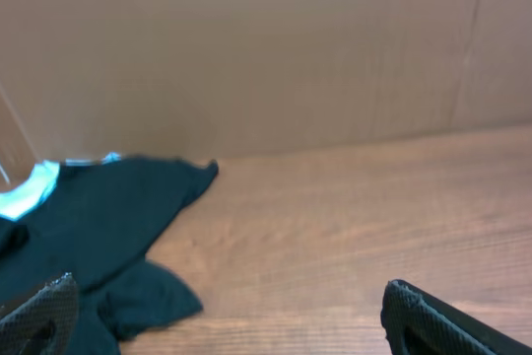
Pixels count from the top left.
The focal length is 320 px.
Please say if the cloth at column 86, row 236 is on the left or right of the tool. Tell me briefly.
Going by the photo, left.

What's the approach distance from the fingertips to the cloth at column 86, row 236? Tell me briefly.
Looks like 27.2 cm.

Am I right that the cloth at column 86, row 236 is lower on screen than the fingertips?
No.

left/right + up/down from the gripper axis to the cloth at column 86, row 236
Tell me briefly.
Move the gripper 19.2 cm left and 18.1 cm down.

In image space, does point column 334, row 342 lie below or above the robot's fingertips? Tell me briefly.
In the 2D image, point column 334, row 342 is below the robot's fingertips.

